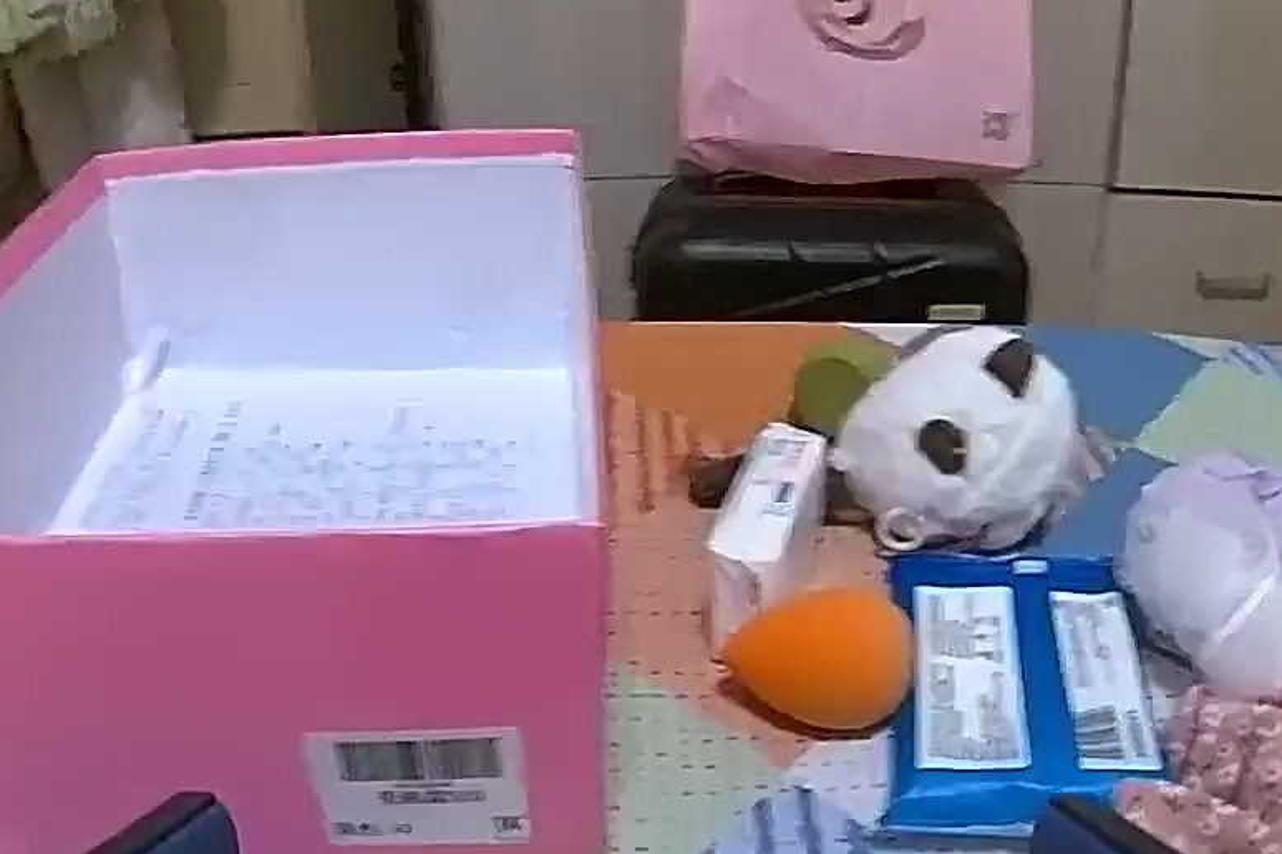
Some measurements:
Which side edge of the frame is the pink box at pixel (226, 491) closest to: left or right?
left
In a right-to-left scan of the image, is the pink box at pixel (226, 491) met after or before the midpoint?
after
